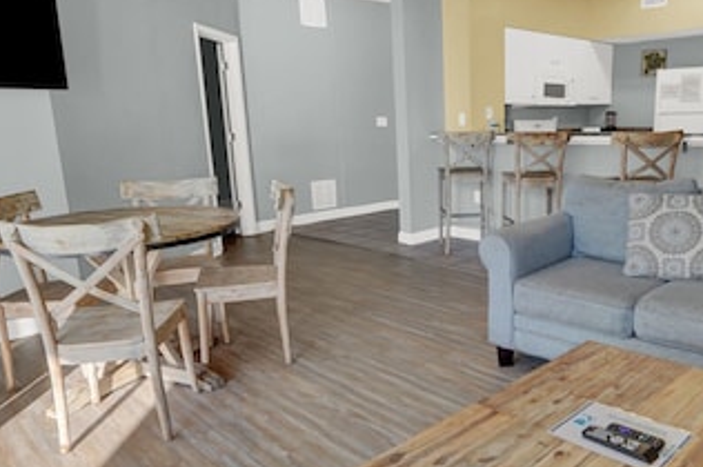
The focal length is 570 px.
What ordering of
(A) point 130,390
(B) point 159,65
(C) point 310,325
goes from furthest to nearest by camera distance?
(B) point 159,65, (C) point 310,325, (A) point 130,390

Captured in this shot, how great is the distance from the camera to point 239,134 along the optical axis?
6403 mm

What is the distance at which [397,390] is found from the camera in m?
2.64

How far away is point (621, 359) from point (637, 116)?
6.10m

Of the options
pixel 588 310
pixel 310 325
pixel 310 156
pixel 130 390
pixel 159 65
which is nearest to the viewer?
pixel 588 310

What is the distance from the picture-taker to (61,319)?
2569mm

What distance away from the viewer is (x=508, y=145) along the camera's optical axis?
5009 mm

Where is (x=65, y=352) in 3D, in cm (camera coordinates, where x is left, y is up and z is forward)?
(103, -45, 238)

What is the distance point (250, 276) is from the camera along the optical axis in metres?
3.00

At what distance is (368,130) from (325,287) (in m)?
3.44

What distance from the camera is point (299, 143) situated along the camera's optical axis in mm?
6812

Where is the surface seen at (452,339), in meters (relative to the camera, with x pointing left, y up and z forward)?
(-0.60, -0.60, 3.18)

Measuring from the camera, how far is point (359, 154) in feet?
24.0

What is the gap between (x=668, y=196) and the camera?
2.51 metres

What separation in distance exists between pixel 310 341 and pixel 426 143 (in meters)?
2.90

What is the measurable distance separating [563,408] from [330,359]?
1.75 metres

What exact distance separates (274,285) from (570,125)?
543 centimetres

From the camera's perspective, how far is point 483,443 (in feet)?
4.36

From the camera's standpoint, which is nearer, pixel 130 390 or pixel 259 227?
pixel 130 390

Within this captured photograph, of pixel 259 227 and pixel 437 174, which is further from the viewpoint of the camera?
pixel 259 227

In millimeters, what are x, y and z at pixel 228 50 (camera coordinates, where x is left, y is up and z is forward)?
(1169, 1866, 6223)

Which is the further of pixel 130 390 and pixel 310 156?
pixel 310 156

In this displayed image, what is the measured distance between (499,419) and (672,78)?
218 inches
